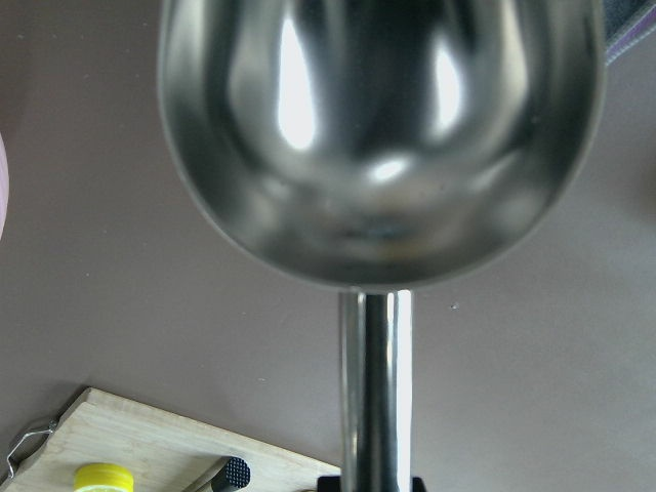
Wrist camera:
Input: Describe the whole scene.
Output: A shiny, curved metal object with a straight metal shaft fills the top and middle of the view, close to the camera. Behind it is a plain brownish-grey surface. At the bottom left is a light wooden board with a yellow round item and a dark-ended cylinder on or near it.
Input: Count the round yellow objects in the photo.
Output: There is one round yellow object.
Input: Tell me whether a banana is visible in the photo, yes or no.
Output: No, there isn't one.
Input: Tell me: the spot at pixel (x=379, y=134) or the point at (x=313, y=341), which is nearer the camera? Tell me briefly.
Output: The spot at pixel (x=379, y=134) sits closer.
